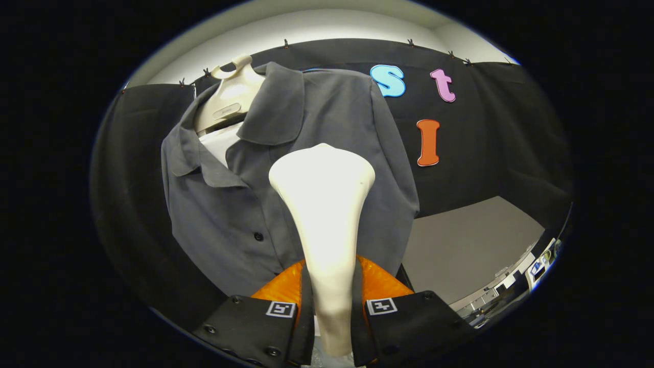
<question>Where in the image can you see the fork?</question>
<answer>Not found</answer>
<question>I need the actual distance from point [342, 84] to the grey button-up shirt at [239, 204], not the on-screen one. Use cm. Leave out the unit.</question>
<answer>24.1</answer>
